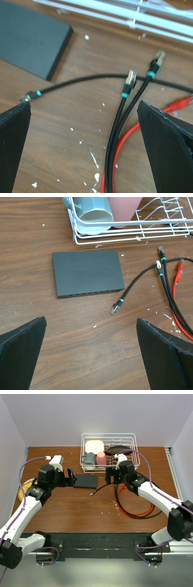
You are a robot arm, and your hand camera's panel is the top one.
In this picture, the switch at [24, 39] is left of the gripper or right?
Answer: left
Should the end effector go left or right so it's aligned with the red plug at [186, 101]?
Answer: right
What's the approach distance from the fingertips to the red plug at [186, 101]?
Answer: 7.2 centimeters
